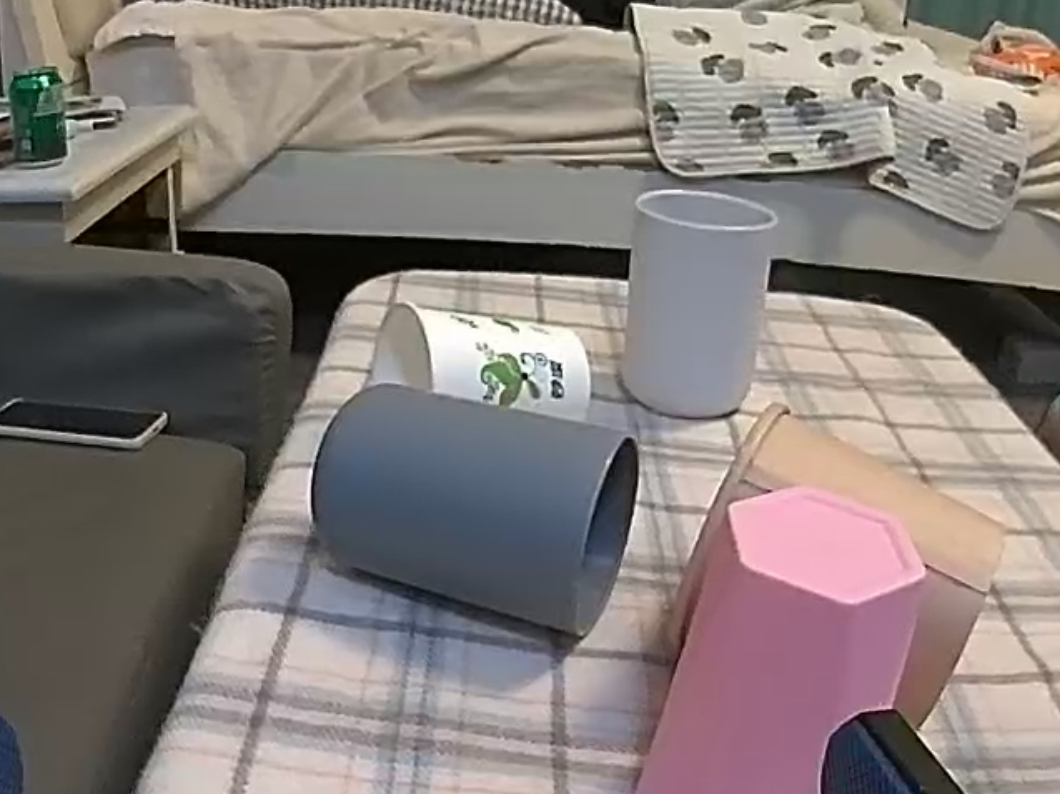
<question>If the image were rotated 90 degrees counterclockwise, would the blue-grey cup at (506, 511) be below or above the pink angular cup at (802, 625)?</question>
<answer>Below.</answer>
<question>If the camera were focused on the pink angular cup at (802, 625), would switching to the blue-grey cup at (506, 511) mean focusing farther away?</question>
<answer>Yes.</answer>
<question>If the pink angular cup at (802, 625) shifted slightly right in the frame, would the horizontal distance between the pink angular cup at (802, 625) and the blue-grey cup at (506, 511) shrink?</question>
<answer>No.</answer>
